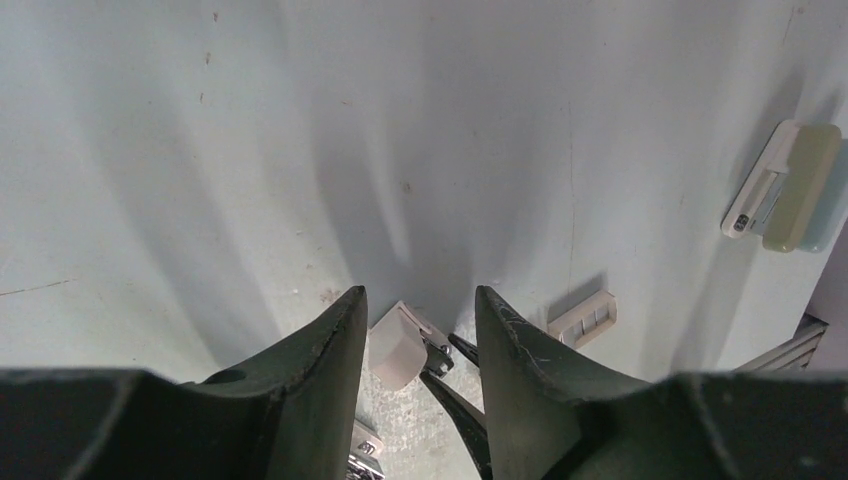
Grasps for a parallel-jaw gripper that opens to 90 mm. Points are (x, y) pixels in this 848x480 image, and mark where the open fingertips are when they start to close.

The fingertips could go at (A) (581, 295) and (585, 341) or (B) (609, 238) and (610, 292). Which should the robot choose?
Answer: A

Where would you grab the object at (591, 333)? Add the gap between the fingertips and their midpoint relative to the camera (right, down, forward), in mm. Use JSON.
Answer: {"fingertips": [[547, 350], [624, 279]], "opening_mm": 85, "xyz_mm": [125, 58, 338]}

